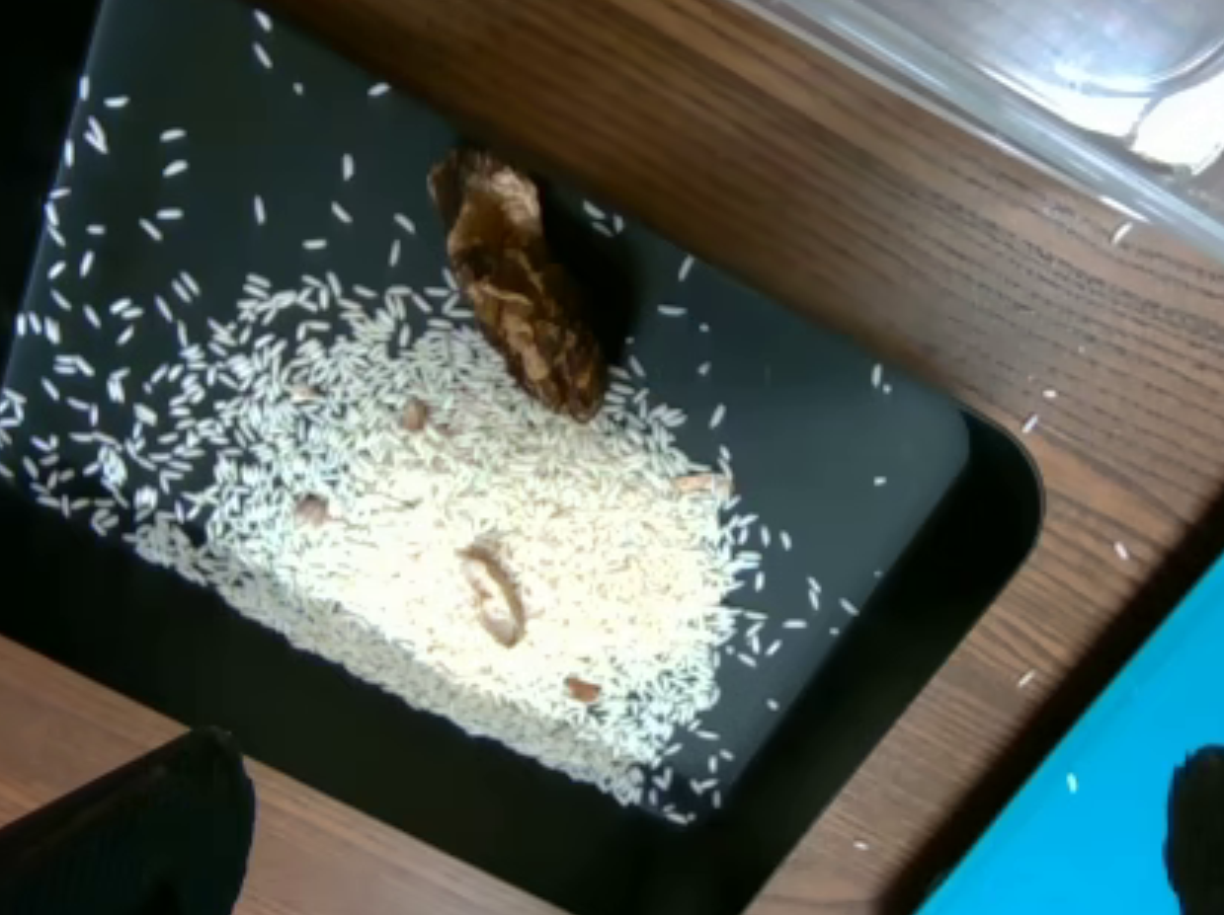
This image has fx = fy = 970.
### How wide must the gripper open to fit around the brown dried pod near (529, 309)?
2.4 cm

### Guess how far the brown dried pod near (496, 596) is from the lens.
28.7 cm

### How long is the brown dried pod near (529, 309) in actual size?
6.9 cm

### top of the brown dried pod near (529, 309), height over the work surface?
2.6 cm

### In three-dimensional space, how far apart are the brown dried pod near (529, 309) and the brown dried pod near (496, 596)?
9.8 cm

